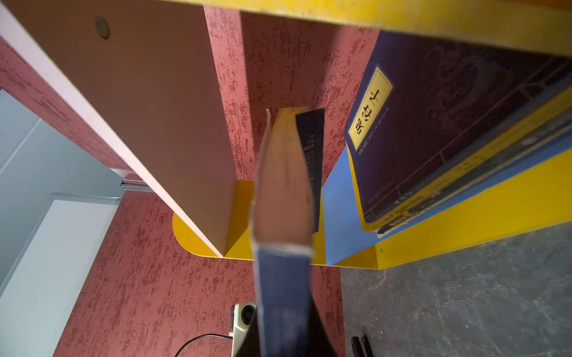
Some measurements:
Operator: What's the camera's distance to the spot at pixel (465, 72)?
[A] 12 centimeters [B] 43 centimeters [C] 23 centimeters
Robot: [A] 12 centimeters
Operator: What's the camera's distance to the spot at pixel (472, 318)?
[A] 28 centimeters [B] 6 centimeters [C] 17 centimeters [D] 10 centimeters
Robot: [A] 28 centimeters
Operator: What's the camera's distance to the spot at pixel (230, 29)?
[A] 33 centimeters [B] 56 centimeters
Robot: [A] 33 centimeters
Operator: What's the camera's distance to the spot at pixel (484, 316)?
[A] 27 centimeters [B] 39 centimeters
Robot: [A] 27 centimeters
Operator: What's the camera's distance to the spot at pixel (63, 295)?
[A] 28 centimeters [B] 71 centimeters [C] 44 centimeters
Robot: [B] 71 centimeters
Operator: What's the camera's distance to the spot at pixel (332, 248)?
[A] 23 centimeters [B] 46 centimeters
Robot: [B] 46 centimeters
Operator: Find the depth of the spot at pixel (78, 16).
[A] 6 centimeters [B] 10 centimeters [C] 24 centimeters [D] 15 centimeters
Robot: [B] 10 centimeters
